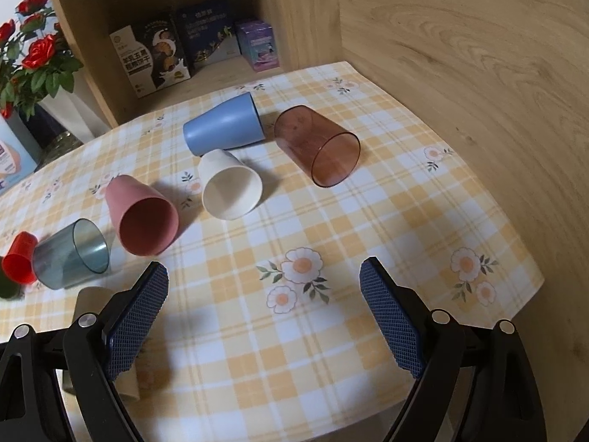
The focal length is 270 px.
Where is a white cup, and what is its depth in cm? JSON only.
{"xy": [234, 188], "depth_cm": 29.3}
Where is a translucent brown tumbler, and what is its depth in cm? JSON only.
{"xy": [321, 147], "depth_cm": 25.6}
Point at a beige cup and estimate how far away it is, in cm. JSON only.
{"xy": [91, 300], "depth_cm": 19.8}
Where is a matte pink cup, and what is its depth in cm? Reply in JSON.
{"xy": [146, 221], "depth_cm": 30.4}
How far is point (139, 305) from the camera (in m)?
0.083
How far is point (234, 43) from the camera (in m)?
0.714
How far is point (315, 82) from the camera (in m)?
0.489
